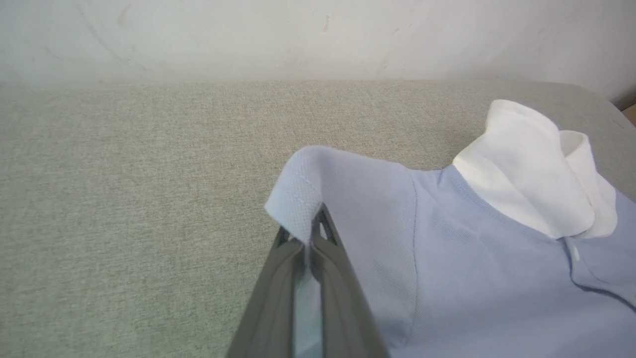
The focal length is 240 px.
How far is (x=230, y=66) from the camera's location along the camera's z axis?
336mm

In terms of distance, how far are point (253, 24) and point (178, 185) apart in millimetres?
224

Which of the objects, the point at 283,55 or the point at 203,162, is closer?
the point at 203,162

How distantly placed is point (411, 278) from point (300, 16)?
0.994ft

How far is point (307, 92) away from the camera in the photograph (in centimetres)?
26.0

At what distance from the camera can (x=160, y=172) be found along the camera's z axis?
0.176m

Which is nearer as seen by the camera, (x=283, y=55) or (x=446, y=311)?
(x=446, y=311)

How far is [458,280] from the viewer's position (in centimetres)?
16.2

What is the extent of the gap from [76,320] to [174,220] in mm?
69

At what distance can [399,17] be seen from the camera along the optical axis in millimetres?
317

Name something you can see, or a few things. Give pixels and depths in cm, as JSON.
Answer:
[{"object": "pale wall", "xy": [298, 34], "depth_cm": 31.4}]

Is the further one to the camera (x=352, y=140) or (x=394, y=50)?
(x=394, y=50)

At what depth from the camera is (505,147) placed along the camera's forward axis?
18.6cm

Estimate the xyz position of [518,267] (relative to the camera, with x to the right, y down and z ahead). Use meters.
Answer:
(0.148, 0.068, 0.172)

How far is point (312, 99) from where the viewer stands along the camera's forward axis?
255 millimetres

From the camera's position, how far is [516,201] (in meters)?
0.189

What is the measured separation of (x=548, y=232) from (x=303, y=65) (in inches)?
13.24

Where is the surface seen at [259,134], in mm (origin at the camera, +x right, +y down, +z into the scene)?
(-49, -34, 212)
